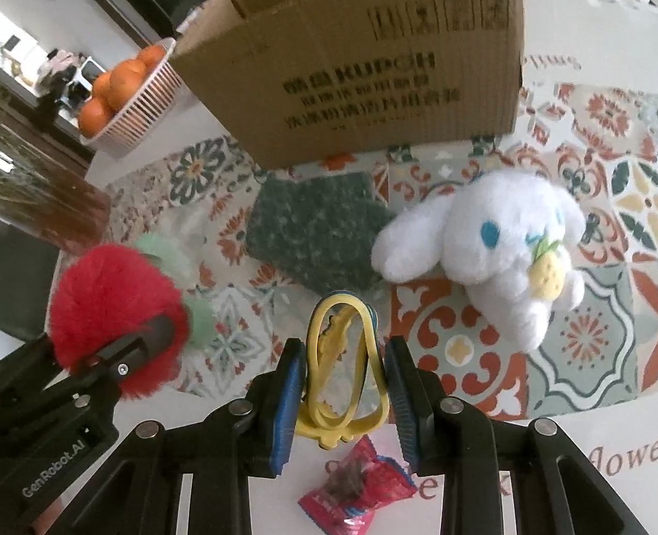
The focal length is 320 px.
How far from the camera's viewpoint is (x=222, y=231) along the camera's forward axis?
0.978 ft

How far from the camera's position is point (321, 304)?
0.103 metres

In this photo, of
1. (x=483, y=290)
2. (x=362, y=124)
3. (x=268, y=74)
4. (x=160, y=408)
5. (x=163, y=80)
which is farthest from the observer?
(x=163, y=80)

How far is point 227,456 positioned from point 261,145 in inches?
9.68

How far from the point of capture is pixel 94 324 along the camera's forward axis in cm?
10.7

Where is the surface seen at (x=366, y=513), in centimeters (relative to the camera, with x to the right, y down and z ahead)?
(2.2, 15.4, 15.5)

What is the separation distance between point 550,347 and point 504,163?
0.475 ft

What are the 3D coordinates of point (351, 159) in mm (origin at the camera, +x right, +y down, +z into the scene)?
(19, -95, 267)

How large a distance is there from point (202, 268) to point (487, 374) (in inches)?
10.30

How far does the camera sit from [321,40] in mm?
152

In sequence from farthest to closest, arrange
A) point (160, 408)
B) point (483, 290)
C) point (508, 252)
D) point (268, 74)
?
point (160, 408), point (268, 74), point (483, 290), point (508, 252)

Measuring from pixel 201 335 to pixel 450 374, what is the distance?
0.502ft

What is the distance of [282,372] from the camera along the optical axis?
0.314 ft

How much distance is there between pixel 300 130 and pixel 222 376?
213 millimetres

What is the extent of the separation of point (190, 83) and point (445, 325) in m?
0.245

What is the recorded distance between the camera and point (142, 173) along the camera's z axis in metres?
0.406

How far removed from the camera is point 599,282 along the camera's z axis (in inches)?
6.41

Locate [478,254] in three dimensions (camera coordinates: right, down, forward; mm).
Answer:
(71, -6, 139)

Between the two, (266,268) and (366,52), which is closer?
(366,52)

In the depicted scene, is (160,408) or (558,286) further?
(160,408)

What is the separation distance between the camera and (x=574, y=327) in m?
0.163

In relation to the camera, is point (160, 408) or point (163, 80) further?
point (163, 80)

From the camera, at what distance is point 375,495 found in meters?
0.157
